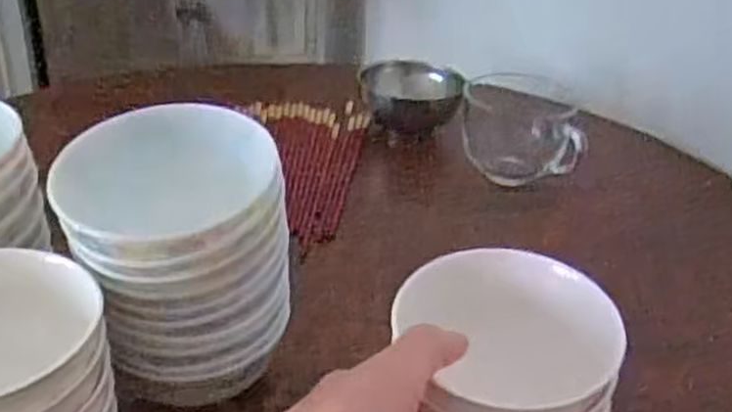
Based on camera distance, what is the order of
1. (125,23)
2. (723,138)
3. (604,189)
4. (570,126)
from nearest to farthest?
(570,126), (604,189), (723,138), (125,23)

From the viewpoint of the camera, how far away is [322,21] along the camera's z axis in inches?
69.31

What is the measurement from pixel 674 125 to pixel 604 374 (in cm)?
77.1

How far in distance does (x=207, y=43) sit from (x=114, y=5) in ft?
0.70

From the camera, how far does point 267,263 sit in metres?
0.42

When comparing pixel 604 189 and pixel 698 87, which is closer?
pixel 604 189

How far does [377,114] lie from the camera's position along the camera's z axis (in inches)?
30.84

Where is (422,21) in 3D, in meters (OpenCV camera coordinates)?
(0.111, -0.365, 1.533)

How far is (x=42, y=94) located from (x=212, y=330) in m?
1.35

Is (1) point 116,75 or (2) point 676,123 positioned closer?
(2) point 676,123

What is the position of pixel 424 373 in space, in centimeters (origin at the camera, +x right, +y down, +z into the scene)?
(2.4, 7.0, 32.9)

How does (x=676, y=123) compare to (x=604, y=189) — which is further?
(x=676, y=123)

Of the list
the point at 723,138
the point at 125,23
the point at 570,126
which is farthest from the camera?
the point at 125,23

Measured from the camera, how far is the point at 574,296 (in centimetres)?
37.3

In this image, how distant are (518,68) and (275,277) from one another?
3.230 ft

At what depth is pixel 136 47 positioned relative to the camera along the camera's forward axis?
1.67m

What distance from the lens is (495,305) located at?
1.228 feet

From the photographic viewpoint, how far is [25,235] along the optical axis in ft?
1.43

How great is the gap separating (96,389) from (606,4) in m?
0.98

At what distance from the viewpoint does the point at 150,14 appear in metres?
1.65

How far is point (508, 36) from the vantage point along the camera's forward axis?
133.6 cm

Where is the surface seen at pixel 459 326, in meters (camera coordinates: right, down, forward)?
(0.044, 0.057, 0.368)

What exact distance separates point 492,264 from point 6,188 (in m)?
0.25
